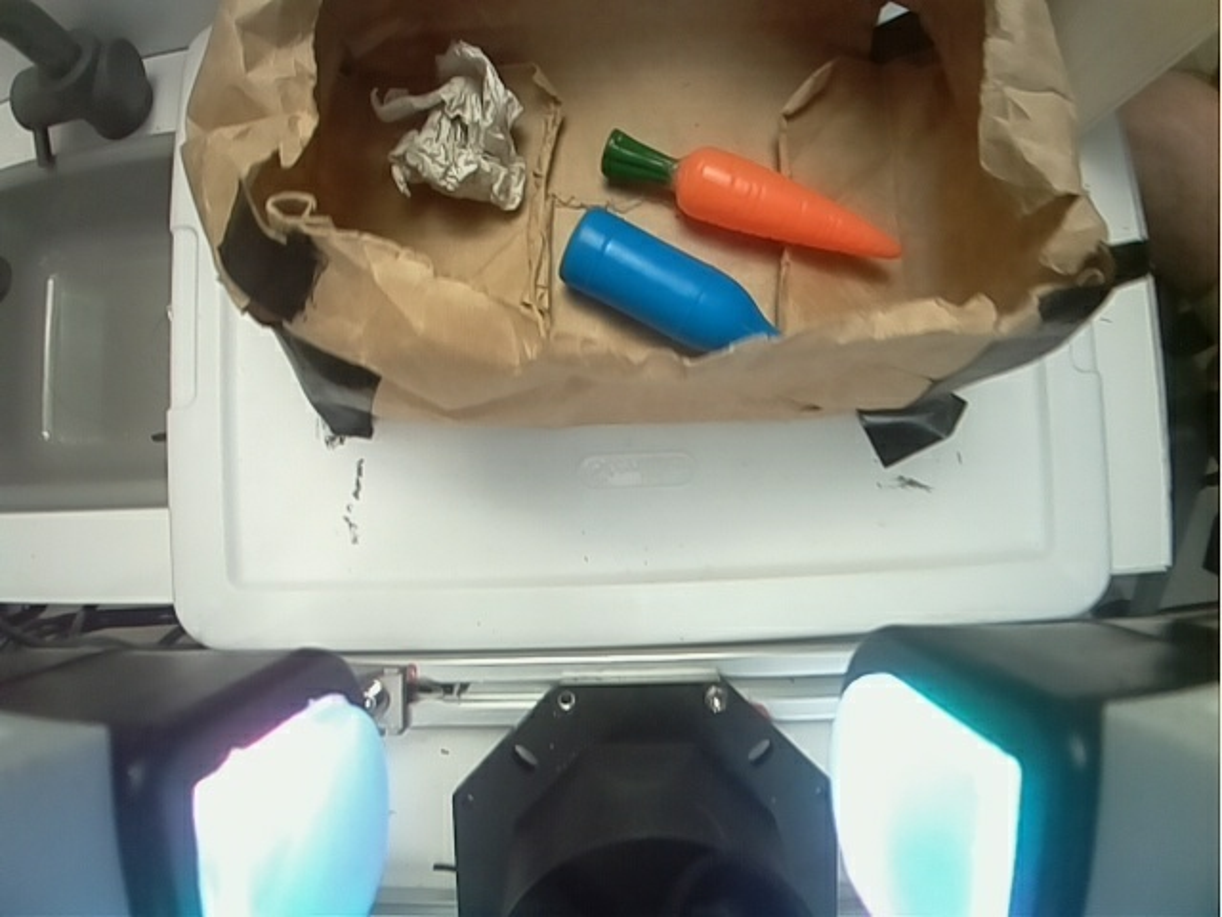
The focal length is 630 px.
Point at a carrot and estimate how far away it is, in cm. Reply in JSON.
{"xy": [774, 197], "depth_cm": 24.8}
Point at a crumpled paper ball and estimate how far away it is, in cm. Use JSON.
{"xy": [457, 132], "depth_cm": 24.2}
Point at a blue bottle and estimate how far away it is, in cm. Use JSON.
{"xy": [659, 281], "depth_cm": 24.4}
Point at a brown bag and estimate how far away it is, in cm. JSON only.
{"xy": [476, 354], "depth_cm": 14.2}
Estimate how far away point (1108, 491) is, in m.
0.262
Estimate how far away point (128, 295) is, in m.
0.347
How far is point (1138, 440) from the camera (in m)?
0.263
